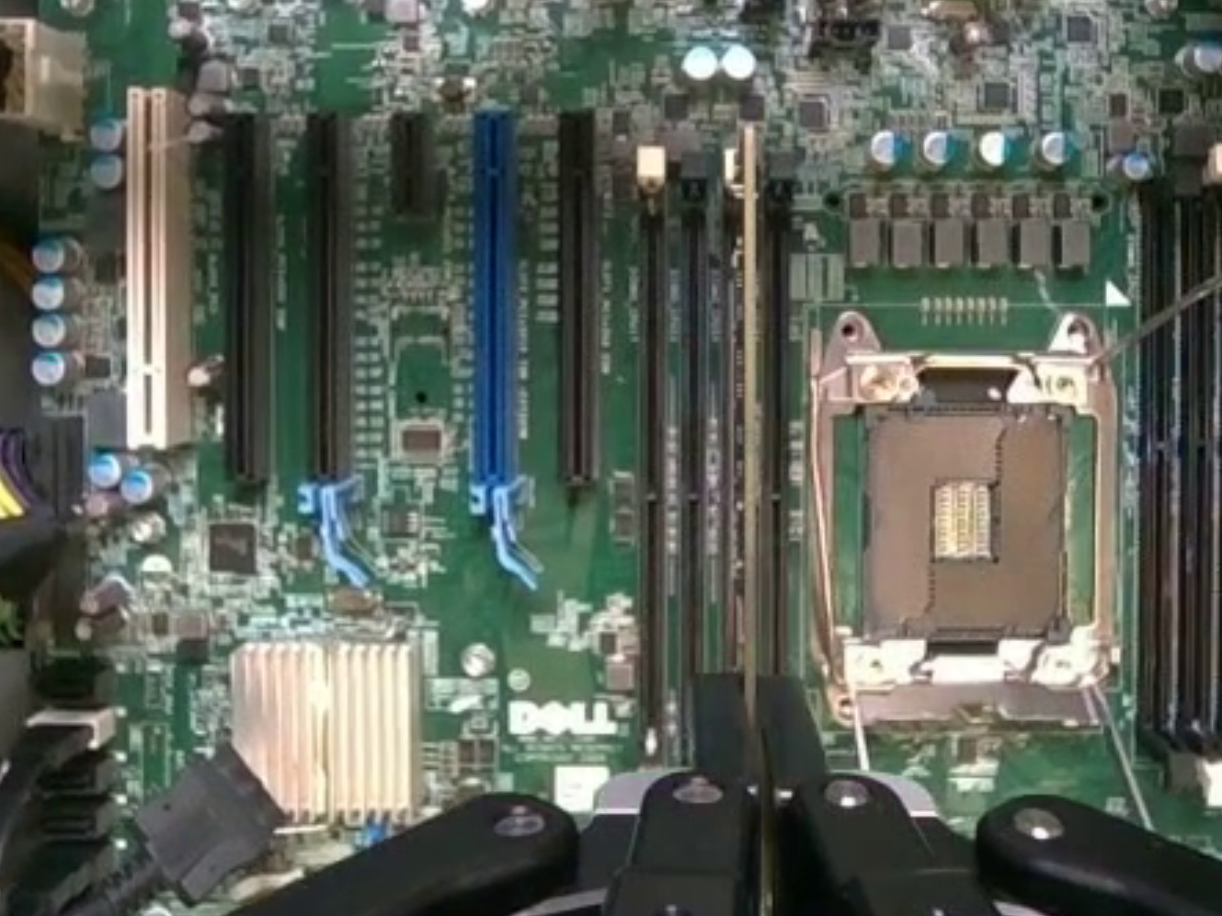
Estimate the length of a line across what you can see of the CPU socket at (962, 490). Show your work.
Physical size ~ 8.9 cm
Edge pixels: (962, 354), (962, 721)
Size in the image = 721 - 354 = 367 px
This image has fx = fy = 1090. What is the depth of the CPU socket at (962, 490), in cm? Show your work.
Depth = focal length * physical size / size in the image = 1090 * 8.9 / 367 = 26.4 cm
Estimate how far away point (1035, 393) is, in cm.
27.2
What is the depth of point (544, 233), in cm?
27.3
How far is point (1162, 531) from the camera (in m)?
0.269
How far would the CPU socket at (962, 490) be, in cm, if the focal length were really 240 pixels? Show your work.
Depth = focal length * physical size / size in the image = 240 * 8.9 / 367 = 5.8 cm
